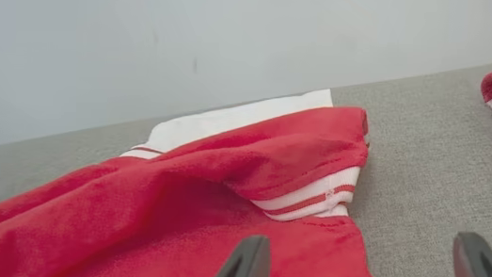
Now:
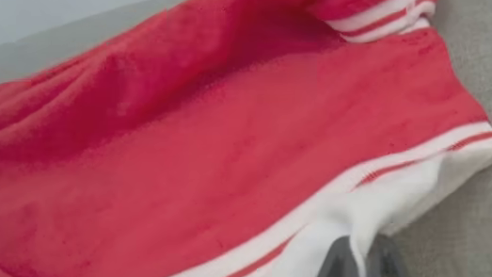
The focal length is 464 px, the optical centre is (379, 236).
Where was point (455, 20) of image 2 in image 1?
[375, 199]
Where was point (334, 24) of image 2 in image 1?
[255, 201]
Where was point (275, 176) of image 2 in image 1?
out of view
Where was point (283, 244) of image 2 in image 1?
out of view
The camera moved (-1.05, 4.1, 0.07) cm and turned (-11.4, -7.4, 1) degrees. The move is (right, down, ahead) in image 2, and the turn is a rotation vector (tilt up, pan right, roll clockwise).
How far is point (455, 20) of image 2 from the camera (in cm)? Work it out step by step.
In image 1: (375, 199)
Lens distortion: small
Corrected for the turn = (375, 199) rotated by (11.4, 7.4, -1) degrees = (435, 102)
Shift in y = 102 − 20 = 82 px
Pixels from centre = 102 − 236 = -134 px
Depth = (focal length × move down − pixels from centre × move ahead) / shift = (464 × 4.1 − (-134) × 0.07) / 82 = (1902.4 − (-9.38)) / 82 = 1911.78 / 82 = 23.3 cm
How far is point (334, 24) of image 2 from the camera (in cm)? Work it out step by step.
In image 1: (255, 201)
Lens distortion: small
Corrected for the turn = (255, 201) rotated by (11.4, 7.4, -1) degrees = (313, 109)
Shift in y = 109 − 24 = 85 px
Pixels from centre = 109 − 236 = -127 px
Depth = (focal length × move down − pixels from centre × move ahead) / shift = (464 × 4.1 − (-127) × 0.07) / 85 = (1902.4 − (-8.89)) / 85 = 1911.29 / 85 = 22.5 cm
